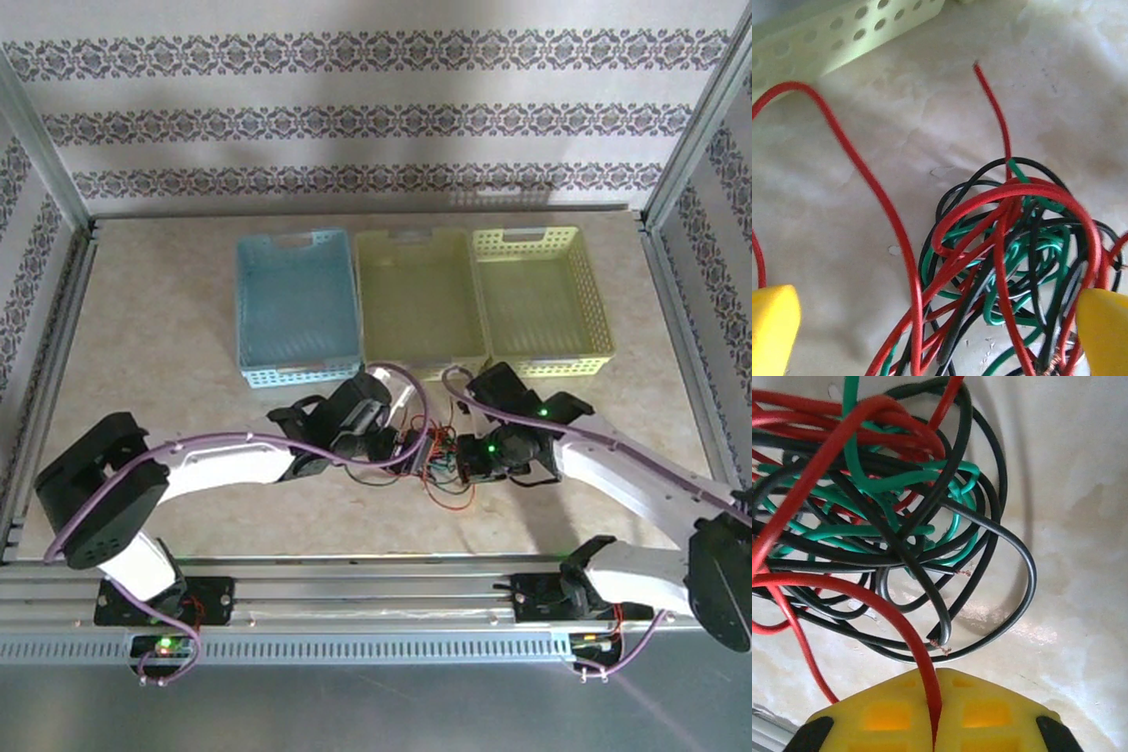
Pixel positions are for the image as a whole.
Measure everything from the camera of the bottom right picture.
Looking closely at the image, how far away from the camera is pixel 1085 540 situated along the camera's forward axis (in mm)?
120

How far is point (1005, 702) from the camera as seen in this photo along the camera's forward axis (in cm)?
7.0

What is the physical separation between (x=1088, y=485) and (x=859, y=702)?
0.11m

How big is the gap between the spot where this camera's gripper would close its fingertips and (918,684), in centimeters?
1.6

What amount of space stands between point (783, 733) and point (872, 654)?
9.9cm

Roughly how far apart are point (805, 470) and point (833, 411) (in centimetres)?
2.6

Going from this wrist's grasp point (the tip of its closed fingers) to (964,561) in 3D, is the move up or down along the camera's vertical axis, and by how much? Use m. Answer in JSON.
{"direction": "up", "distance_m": 0.037}

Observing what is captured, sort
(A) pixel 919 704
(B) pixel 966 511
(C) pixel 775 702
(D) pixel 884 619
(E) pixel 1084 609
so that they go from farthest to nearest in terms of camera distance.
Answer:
(C) pixel 775 702, (D) pixel 884 619, (E) pixel 1084 609, (B) pixel 966 511, (A) pixel 919 704

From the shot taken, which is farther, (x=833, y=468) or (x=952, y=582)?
(x=952, y=582)

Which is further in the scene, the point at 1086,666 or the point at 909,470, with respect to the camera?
the point at 1086,666

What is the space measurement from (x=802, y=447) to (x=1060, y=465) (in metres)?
0.09

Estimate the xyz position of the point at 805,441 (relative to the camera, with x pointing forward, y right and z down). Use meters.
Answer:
(0.079, -0.035, -0.032)

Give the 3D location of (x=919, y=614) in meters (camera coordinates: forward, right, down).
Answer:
(0.146, -0.010, 0.024)

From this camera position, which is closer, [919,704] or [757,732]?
[919,704]

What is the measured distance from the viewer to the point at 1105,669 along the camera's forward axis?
0.13 m

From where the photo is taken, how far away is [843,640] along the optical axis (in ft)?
0.53

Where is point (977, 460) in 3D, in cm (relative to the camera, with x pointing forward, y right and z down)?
(12.4, 1.5, -4.1)

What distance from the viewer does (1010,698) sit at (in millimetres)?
71

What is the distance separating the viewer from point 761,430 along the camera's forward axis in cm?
7.9

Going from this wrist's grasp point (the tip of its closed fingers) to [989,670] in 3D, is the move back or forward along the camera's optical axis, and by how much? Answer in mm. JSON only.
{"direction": "forward", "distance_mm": 51}

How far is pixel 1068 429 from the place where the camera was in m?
0.11

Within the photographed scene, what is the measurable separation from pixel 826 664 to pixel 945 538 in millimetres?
104

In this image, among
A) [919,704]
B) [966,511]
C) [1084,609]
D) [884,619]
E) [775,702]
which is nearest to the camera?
[919,704]

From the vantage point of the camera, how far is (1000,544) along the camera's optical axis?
0.424 feet

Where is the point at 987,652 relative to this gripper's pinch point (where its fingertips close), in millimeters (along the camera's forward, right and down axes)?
(49, 25, 4)

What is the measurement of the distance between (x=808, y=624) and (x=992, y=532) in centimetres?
11.2

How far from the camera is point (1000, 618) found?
0.14 meters
